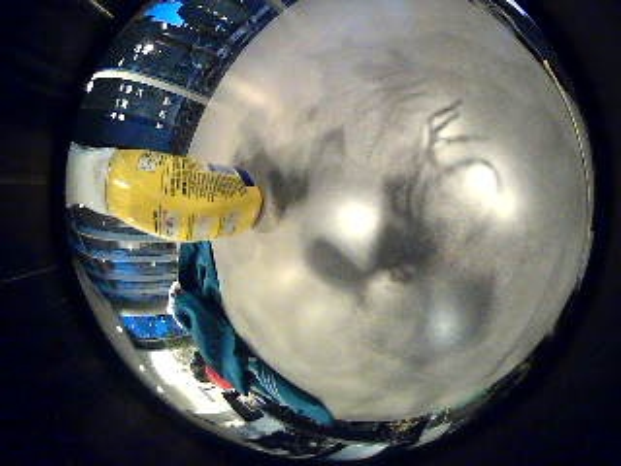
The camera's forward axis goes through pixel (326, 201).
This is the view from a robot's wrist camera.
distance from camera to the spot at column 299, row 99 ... 13.4 cm
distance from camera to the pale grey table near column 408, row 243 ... 7.8 cm
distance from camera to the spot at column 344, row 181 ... 10.2 cm
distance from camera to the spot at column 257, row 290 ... 14.0 cm
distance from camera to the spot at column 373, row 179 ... 9.3 cm
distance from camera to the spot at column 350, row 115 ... 10.5 cm
